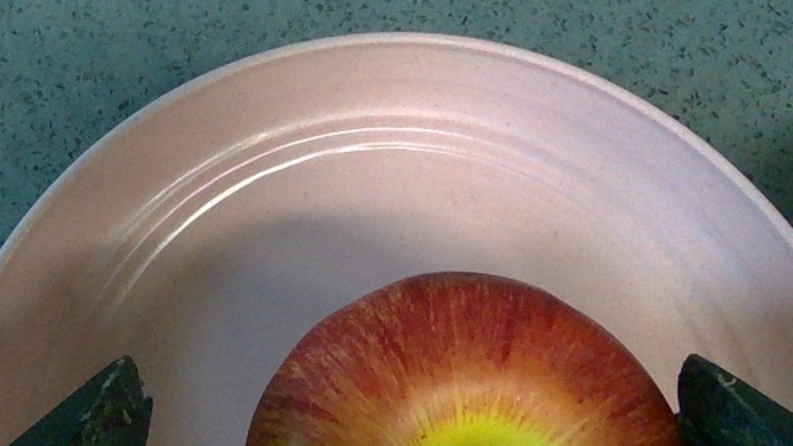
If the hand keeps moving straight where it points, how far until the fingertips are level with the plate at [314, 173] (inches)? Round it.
about 3 inches
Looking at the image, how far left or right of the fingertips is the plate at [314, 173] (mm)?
left by 16 millimetres
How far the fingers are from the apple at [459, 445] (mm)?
about 18 millimetres
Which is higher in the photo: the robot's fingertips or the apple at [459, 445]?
the robot's fingertips
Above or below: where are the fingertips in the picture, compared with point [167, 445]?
above
